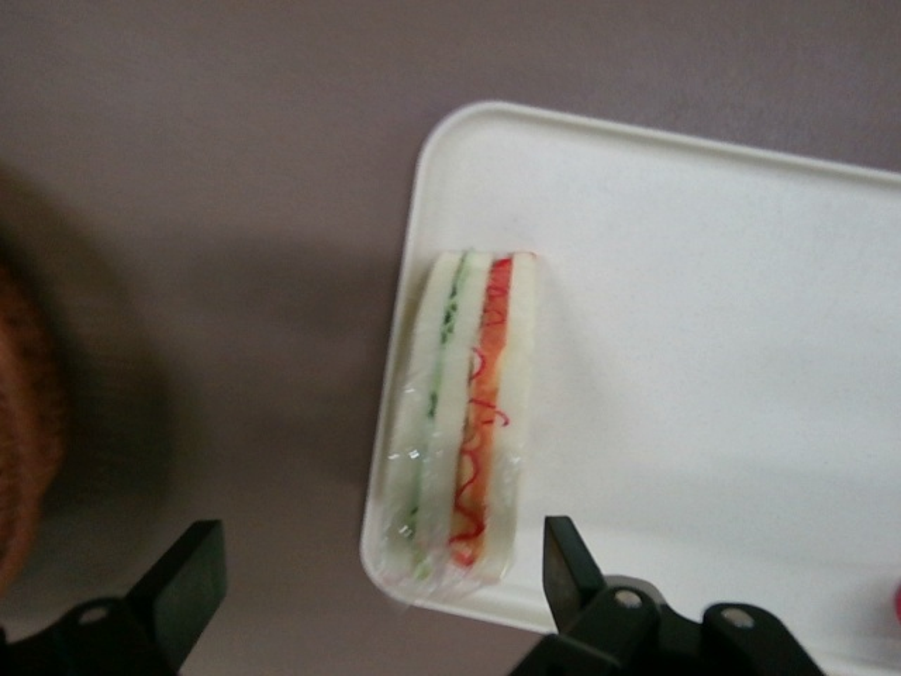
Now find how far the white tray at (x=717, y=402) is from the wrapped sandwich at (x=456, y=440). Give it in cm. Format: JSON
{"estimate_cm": 15.0}

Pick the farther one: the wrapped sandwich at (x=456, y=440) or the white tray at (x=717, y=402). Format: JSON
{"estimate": "white tray"}

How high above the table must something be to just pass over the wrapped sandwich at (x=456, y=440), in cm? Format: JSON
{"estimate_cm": 9.8}

